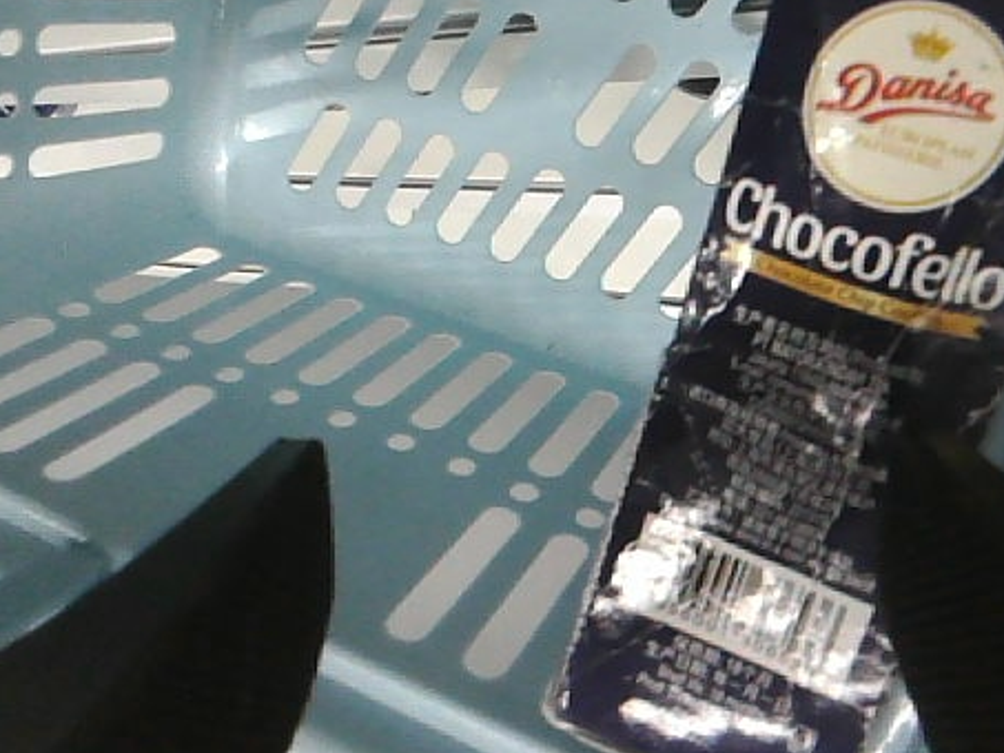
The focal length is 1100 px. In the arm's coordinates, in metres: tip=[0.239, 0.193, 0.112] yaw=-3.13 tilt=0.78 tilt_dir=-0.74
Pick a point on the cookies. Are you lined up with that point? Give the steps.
Cookies: pixel (867, 388)
Where the gripper would land if lowered straight down: (695, 498)
Offset right in the image ≈ 0.022 m
Offset up in the image ≈ 0.014 m
Image right, in the arm's axes = (cos(yaw), sin(yaw)) = (cos(-3.13), sin(-3.13)) = (-1.000, -0.012)
Image up, in the arm's axes = (-sin(yaw), cos(yaw)) = (0.012, -1.000)
Move = offset right × image right + offset up × image up = 0.022 × (-1.000, -0.012) + 0.014 × (0.012, -1.000) = (-0.022, -0.014) m
New position = tip + move = (0.239, 0.193) + (-0.022, -0.014) = (0.217, 0.179) m
Length of the move = √((-0.022)² + (-0.014)²) = 0.026 m
Lined up (within 0.02 m)? 0.026 ≥ 0.02, so no
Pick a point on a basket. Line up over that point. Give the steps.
Basket: pixel (227, 302)
Where the gripper would land if lowered straight down: (695, 498)
Offset right in the image ≈ -0.194 m
Offset up in the image ≈ 0.035 m
Image right, in the arm's axes = (cos(yaw), sin(yaw)) = (cos(-3.13), sin(-3.13)) = (-1.000, -0.012)
Image up, in the arm's axes = (-sin(yaw), cos(yaw)) = (0.012, -1.000)
Move = offset right × image right + offset up × image up = -0.194 × (-1.000, -0.012) + 0.035 × (0.012, -1.000) = (0.194, -0.033) m
New position = tip + move = (0.239, 0.193) + (0.194, -0.033) = (0.433, 0.160) m
Length of the move = √(0.194² + (-0.033)²) = 0.197 m
Lined up before the move (within 0.02 m)? 0.197 ≥ 0.02, so no
